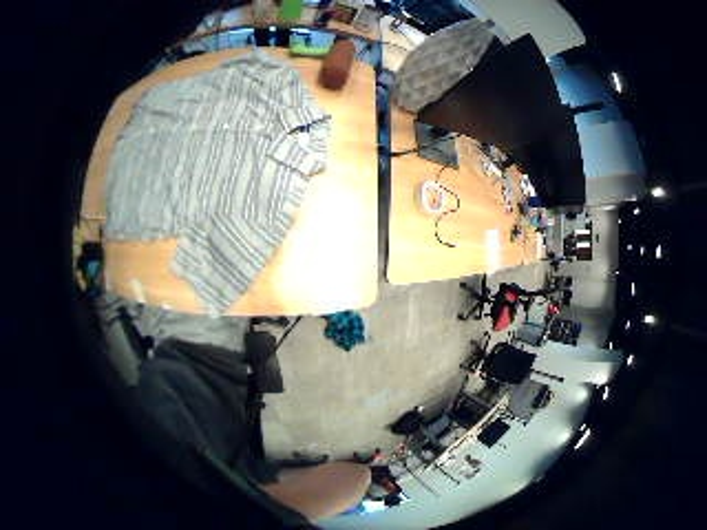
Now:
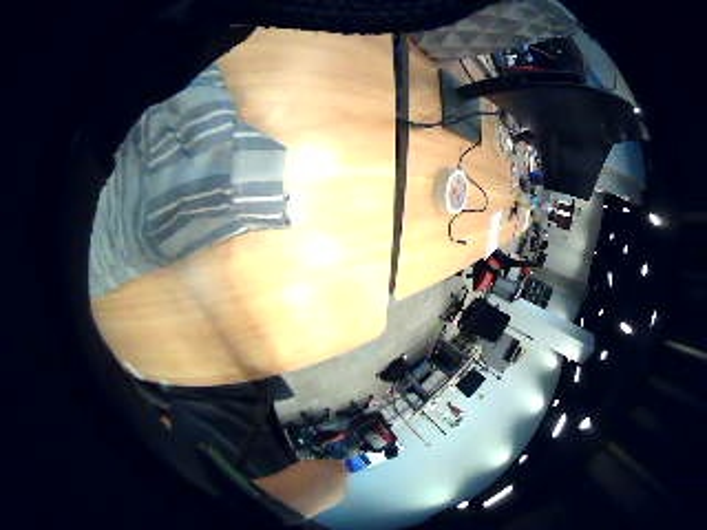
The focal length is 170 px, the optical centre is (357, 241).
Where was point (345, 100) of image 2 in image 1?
[339, 137]
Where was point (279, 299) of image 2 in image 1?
[278, 274]
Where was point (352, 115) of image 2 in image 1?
[343, 146]
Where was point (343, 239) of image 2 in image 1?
[335, 232]
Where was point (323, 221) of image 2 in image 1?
[320, 216]
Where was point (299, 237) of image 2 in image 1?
[300, 224]
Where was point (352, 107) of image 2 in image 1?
[343, 141]
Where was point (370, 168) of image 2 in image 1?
[356, 182]
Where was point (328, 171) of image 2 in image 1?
[325, 181]
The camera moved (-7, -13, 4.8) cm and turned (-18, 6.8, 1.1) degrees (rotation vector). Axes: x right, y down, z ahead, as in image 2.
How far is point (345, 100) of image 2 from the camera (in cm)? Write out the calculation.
Match in image 1: (339, 137)
Lens distortion: too large to triangulate
Depth by eye ≈ 22.0 cm
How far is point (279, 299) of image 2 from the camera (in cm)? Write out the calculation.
Match in image 1: (278, 274)
Lens distortion: small
Corrected for the turn = (278, 274) rotated by (18, -6.8, -1.1) degrees = (253, 222)
Parallax in y = 222 − 299 = -77 px
Pixels from centre = 222 − 241 = -19 px
Depth = (focal length × move down − pixels from centre × move ahead) ÷ parallax = (170 × (-13) − (-19) × 4.8) ÷ (-77) = (-2210 − (-91.2)) ÷ (-77) = -2118.8 ÷ (-77) = 27.5 cm
